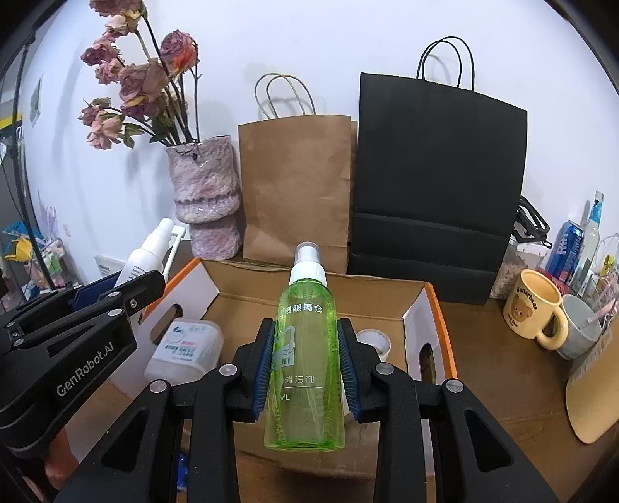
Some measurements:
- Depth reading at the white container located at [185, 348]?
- Looking through the camera, the white container located at [185, 348] is about 19.9 cm away.
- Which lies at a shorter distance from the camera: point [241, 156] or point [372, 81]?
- Between point [372, 81] and point [241, 156], the nearer to the camera turns out to be point [372, 81].
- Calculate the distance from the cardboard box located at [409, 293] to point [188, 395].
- The Euclidean distance from the cardboard box located at [409, 293] to point [188, 395] measures 27.7 cm.
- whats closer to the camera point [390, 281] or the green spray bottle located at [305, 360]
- Weighing point [390, 281] against the green spray bottle located at [305, 360] for camera distance, the nearer is the green spray bottle located at [305, 360].
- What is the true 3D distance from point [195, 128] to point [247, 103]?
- Point [195, 128] and point [247, 103] sit about 12.9 cm from each other.
